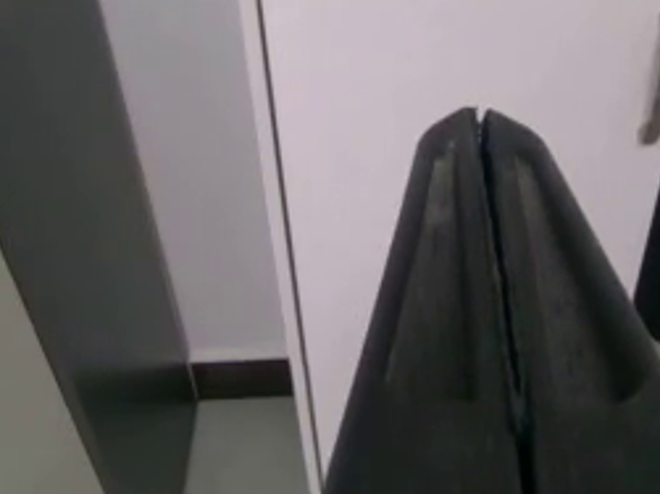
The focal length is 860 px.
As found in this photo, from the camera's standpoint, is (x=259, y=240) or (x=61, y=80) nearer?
(x=61, y=80)

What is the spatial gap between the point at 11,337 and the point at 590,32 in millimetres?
432

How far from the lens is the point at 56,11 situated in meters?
0.628

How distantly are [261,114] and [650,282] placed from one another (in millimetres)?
385

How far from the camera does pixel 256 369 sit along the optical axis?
3.390 ft

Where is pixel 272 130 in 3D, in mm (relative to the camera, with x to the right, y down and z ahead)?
(-31, -67, 489)

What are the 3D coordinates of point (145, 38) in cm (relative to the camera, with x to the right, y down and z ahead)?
(-15.6, -18.0, 74.6)

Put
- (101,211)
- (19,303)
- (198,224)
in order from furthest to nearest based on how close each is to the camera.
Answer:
(198,224), (101,211), (19,303)

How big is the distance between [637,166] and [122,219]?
1.523 feet

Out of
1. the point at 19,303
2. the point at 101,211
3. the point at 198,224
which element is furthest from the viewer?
the point at 198,224

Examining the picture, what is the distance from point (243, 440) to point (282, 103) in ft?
2.061

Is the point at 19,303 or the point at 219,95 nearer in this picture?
the point at 19,303

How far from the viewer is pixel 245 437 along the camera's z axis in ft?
3.370

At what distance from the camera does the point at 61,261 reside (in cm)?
64.4

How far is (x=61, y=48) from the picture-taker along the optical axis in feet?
2.100

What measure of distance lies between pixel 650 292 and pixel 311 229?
1.032 feet

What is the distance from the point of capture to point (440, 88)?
46.4 centimetres

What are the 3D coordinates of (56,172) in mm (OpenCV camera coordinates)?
(-194, -55, 637)

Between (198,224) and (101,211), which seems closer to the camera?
(101,211)

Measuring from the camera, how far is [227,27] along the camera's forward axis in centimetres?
73.3

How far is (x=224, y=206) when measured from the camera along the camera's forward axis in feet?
2.861

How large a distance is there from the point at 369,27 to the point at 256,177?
41.6 centimetres

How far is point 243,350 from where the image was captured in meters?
1.020
